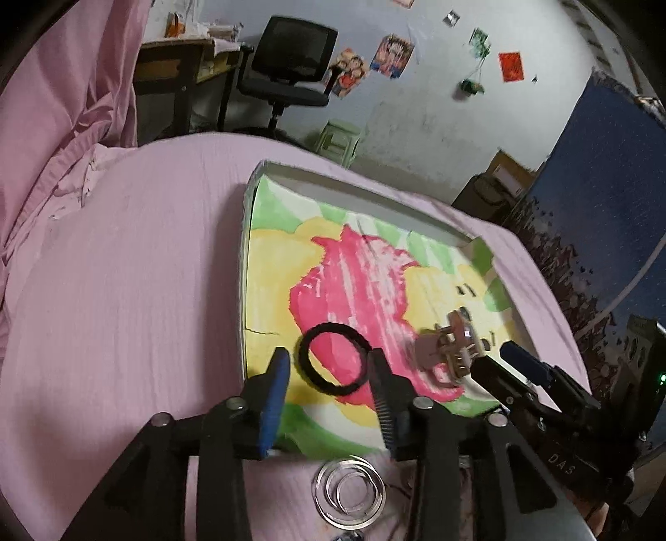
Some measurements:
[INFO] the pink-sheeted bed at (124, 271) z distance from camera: 5 inches
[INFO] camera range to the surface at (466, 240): 14 inches
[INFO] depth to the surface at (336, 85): 55 inches
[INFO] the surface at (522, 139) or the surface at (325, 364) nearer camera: the surface at (325, 364)
